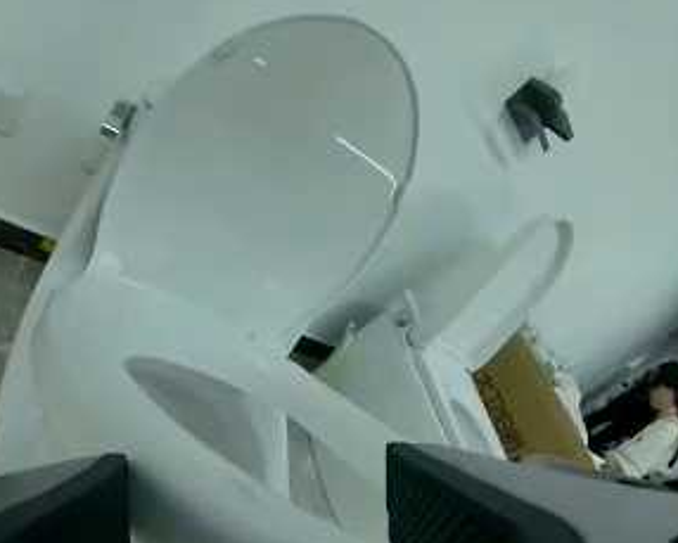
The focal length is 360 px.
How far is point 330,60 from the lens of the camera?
1.207 ft

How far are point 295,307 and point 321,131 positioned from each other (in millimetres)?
247

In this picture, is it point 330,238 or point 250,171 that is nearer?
point 250,171

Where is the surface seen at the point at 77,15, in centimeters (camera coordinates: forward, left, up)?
(41.1, 40.0, 43.1)

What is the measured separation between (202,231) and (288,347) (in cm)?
25.4

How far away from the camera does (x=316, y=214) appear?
1.509ft

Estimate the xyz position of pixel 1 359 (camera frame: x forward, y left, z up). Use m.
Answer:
(0.493, 0.649, -0.174)

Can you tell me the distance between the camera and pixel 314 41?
1.148 feet

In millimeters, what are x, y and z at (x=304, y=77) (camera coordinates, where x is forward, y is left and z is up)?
(366, 31, 212)

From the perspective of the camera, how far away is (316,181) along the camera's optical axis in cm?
43.7

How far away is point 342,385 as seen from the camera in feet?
3.517

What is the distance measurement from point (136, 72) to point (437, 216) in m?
0.832

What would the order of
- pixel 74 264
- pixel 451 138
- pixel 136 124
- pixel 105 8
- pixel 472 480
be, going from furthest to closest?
1. pixel 451 138
2. pixel 105 8
3. pixel 74 264
4. pixel 136 124
5. pixel 472 480

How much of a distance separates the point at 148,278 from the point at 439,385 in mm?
762

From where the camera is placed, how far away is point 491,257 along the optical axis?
0.920 m

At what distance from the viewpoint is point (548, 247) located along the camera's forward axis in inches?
40.85

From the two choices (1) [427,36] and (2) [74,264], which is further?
(1) [427,36]

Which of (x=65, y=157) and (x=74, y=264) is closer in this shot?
(x=74, y=264)

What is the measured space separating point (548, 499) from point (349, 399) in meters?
1.031

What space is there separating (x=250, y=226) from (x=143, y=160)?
15.1 centimetres

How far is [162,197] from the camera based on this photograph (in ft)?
1.197

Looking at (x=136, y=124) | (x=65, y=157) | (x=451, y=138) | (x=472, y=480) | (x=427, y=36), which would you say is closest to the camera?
(x=472, y=480)

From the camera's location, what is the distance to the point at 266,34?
12.83 inches
